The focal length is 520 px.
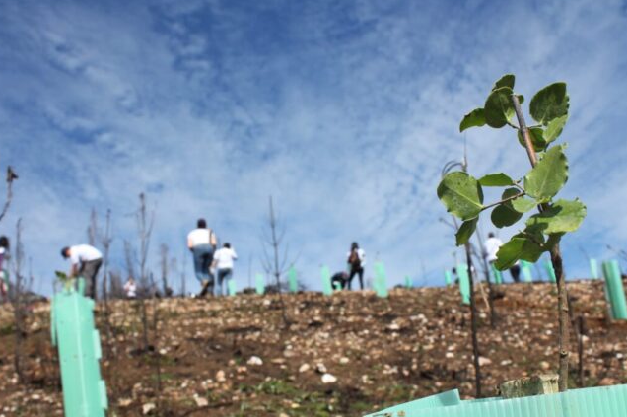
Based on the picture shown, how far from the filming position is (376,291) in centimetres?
1040

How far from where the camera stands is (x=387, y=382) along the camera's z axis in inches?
233

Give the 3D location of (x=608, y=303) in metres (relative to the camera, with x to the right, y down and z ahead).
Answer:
(4.24, 1.37, 7.60)

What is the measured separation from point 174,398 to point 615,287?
6149 millimetres

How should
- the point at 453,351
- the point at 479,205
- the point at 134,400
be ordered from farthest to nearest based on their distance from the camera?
the point at 453,351, the point at 134,400, the point at 479,205

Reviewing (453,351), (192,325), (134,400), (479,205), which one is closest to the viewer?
(479,205)

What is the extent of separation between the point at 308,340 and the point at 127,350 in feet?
8.47

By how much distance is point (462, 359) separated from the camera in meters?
6.54

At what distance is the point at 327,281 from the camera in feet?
34.3

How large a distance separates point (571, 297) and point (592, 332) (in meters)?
1.43

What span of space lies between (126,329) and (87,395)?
180 inches

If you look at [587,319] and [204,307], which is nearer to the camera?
[587,319]

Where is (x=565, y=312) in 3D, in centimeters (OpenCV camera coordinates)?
(45, 19, 95)

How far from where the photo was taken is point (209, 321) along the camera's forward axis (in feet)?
28.7

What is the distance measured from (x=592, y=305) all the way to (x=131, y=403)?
23.7 ft

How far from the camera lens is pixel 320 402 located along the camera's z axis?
543cm

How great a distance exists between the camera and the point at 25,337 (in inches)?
328

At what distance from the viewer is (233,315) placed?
9.15 meters

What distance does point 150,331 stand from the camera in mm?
8110

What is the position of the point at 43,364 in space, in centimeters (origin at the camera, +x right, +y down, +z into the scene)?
(-359, 208, 686)

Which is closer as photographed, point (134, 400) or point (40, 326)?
point (134, 400)

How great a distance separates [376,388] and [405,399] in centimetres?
51

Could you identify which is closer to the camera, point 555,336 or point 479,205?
point 479,205
